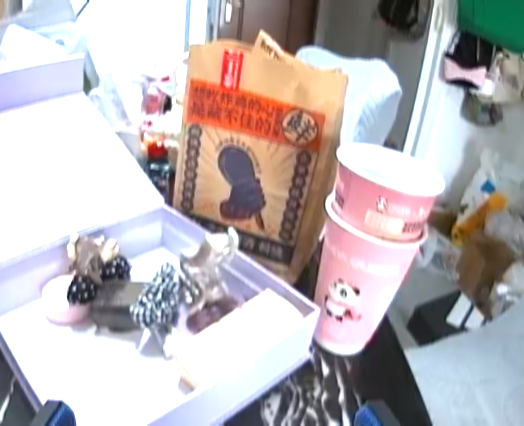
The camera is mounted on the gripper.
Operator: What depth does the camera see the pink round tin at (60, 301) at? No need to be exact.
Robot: The camera is separated from the pink round tin at (60, 301) by 35 centimeters.
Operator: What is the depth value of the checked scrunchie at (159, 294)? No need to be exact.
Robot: Relative to the camera, the checked scrunchie at (159, 294) sits at a depth of 34 centimeters.
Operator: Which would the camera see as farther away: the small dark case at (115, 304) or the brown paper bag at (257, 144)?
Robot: Looking at the small dark case at (115, 304) and the brown paper bag at (257, 144), the one further back is the brown paper bag.
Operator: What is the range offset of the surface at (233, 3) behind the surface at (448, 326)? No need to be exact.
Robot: Relative to the surface at (448, 326), the surface at (233, 3) is further back by 224 centimeters.
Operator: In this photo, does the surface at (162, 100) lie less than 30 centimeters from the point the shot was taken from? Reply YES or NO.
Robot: NO
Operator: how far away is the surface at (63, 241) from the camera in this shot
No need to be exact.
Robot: Looking through the camera, the surface at (63, 241) is about 38 centimeters away.
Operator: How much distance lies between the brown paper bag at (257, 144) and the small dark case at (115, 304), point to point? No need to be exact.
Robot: The 3D distance between the brown paper bag at (257, 144) and the small dark case at (115, 304) comes to 20 centimeters.
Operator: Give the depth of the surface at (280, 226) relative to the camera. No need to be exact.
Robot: Seen from the camera, the surface at (280, 226) lies at a depth of 43 centimeters.
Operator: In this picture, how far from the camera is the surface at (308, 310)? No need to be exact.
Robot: Looking through the camera, the surface at (308, 310) is about 35 centimeters away.
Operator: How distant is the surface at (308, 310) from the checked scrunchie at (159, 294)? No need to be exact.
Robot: The Euclidean distance from the checked scrunchie at (159, 294) to the surface at (308, 310) measures 13 centimeters.
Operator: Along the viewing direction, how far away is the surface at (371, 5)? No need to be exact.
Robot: As far as I can tell, the surface at (371, 5) is 266 centimeters from the camera.
